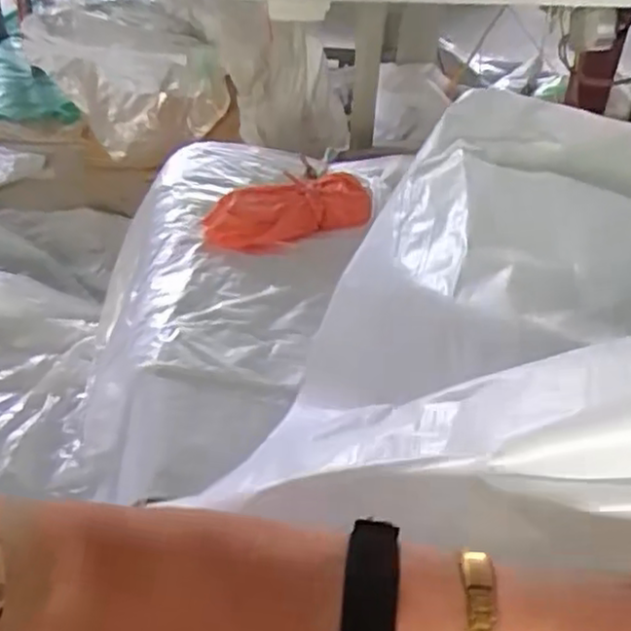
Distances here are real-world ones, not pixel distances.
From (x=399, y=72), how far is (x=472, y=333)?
5.410 ft

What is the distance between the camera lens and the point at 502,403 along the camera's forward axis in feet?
1.285

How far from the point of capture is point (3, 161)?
6.547ft

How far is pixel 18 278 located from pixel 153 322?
0.779 metres

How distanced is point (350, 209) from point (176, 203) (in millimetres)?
277

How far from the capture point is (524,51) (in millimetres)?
2594

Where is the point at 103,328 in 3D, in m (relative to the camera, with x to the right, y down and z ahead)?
(-0.372, 0.023, 1.237)

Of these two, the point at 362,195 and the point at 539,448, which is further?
the point at 362,195

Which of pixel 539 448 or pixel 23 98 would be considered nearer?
pixel 539 448

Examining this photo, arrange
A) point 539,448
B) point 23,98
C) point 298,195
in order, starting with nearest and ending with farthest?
1. point 539,448
2. point 298,195
3. point 23,98

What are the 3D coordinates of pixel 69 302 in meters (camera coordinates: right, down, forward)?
(-0.514, -0.028, 1.473)

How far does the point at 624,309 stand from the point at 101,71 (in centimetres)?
157.1

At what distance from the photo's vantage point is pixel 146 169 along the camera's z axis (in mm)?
1953

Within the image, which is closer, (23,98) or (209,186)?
(209,186)

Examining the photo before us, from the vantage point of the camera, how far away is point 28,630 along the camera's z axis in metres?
0.266

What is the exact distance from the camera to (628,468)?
0.331 meters

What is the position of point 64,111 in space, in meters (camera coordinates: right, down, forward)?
(-0.813, -0.662, 2.275)

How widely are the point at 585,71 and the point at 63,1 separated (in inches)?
52.65

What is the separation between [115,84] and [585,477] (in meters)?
1.629

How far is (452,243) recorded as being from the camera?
0.543 m

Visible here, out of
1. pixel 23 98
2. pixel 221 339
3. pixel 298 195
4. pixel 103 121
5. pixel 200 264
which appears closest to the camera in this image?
pixel 221 339

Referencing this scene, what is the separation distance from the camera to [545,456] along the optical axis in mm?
331

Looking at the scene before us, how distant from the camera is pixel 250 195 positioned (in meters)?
1.039
